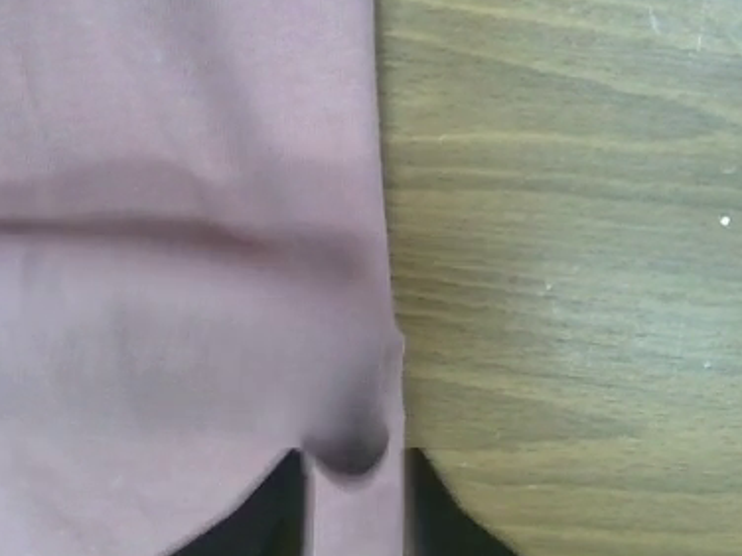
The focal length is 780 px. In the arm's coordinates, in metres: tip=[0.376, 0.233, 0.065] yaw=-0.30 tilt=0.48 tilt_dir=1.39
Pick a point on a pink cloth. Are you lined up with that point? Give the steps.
Pink cloth: at (113, 83)
Where the gripper would land: (369, 395)
Error right in the picture ≈ -0.050 m
Error up in the picture ≈ 0.068 m
Picture right, in the arm's axes = (cos(yaw), sin(yaw)) = (cos(-0.30), sin(-0.30)) = (0.955, -0.296)
Picture up, in the arm's axes = (-sin(yaw), cos(yaw)) = (0.296, 0.955)
Move = error right * picture right + error up * picture up = -0.050 * (0.955, -0.296) + 0.068 * (0.296, 0.955) = (-0.028, 0.080) m
New position = tip + move = (0.376, 0.233) + (-0.028, 0.080) = (0.348, 0.313) m
Distance to move = sqrt((-0.028)^2 + 0.080^2) = 0.085 m
Lined up (within 0.02 m)? 0.085 >= 0.02, so no
